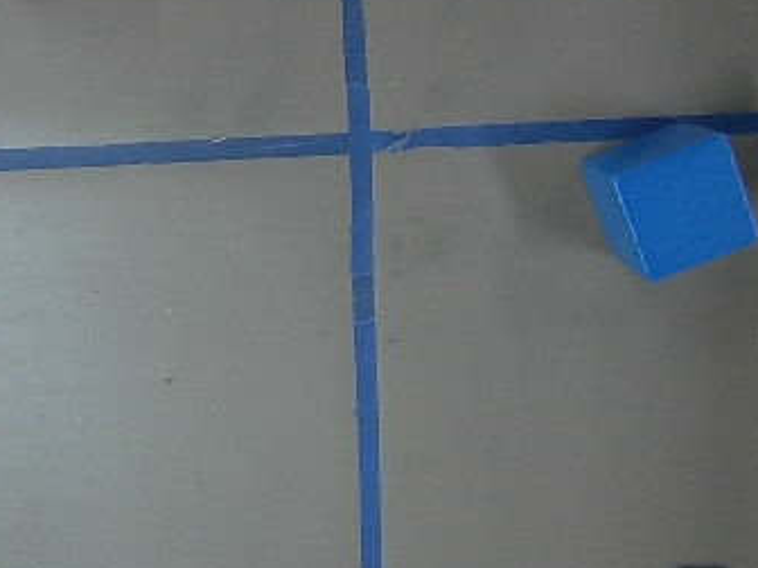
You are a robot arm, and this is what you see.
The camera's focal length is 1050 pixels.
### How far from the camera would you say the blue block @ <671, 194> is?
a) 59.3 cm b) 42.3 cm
b) 42.3 cm

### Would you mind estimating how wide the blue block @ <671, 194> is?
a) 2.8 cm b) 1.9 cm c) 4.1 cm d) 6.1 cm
d) 6.1 cm

